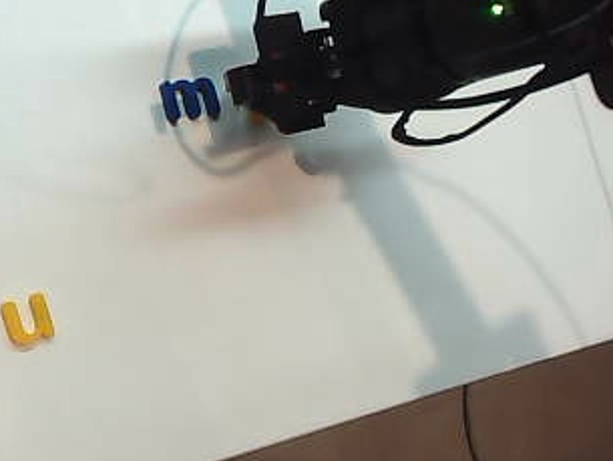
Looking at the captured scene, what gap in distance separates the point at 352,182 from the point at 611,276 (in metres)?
0.217

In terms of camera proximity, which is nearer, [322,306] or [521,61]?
[521,61]

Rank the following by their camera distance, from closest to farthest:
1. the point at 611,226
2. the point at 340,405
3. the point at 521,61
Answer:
the point at 521,61
the point at 340,405
the point at 611,226

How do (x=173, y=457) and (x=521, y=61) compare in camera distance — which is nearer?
(x=521, y=61)

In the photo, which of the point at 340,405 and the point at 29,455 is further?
the point at 340,405

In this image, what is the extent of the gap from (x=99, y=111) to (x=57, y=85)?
0.087 feet

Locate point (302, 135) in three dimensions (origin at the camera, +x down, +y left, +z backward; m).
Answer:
(-0.057, 0.002, -0.556)

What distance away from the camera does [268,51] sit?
44.1 centimetres

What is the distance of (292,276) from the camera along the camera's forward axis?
1.737 ft

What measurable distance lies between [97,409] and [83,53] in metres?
0.192

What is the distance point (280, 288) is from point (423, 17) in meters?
0.183

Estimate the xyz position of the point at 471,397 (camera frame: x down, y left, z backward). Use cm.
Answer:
(28.3, -27.6, -160.2)

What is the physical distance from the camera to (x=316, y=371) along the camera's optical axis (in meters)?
0.523

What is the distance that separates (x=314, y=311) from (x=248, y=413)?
0.241 ft

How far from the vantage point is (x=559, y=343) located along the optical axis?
62.7cm

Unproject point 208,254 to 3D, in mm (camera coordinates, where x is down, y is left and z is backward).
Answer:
(13, 54, -503)

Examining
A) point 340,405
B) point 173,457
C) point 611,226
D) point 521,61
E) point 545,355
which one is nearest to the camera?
point 521,61

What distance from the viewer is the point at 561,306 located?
2.085ft

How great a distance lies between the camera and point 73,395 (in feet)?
1.461

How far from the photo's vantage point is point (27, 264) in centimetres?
44.8

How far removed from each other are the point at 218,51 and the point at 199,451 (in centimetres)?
23.0

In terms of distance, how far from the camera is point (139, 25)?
51.2 centimetres

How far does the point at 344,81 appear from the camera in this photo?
45.4cm
